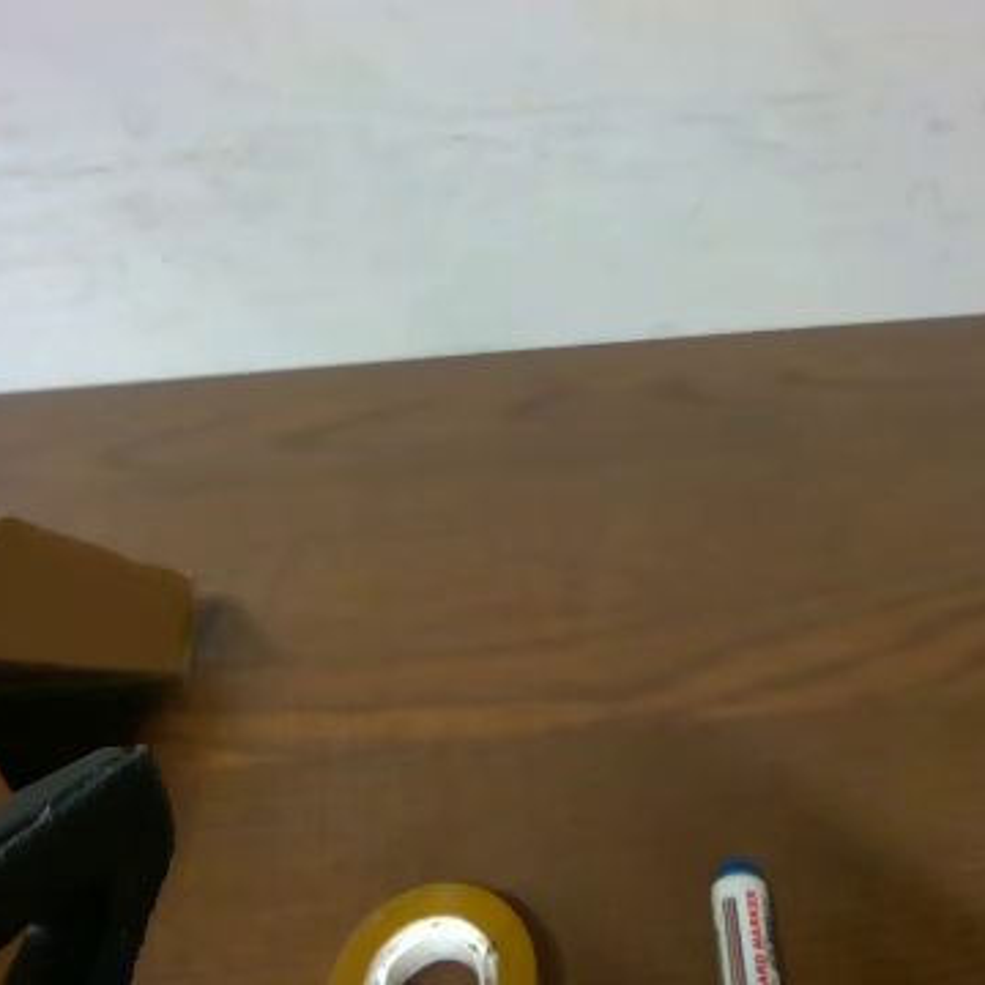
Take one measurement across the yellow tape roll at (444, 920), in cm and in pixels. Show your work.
True span ~ 4.6 cm
Edge pixels: (354, 934), (526, 934)
Span in the image = 526 - 354 = 172 px
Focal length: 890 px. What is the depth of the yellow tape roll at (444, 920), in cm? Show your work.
Distance from the camera = focal length * true span / span in the image = 890 * 4.6 / 172 = 23.8 cm
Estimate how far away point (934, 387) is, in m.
0.535
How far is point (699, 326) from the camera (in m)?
0.607
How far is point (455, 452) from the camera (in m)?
0.492
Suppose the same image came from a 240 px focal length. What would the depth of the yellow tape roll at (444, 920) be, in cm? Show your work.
Distance from the camera = focal length * true span / span in the image = 240 * 4.6 / 172 = 6.4 cm
